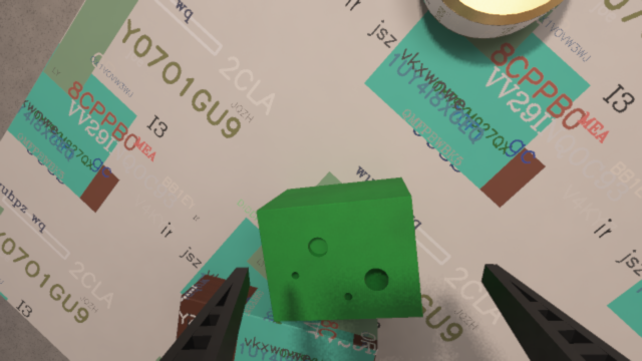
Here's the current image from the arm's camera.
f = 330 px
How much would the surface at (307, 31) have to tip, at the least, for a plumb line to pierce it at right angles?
0°
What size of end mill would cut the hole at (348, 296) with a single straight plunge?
4 mm
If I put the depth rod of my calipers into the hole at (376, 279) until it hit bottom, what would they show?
19 mm
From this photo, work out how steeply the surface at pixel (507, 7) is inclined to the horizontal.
0°
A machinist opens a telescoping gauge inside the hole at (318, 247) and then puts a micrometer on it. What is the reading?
11 mm
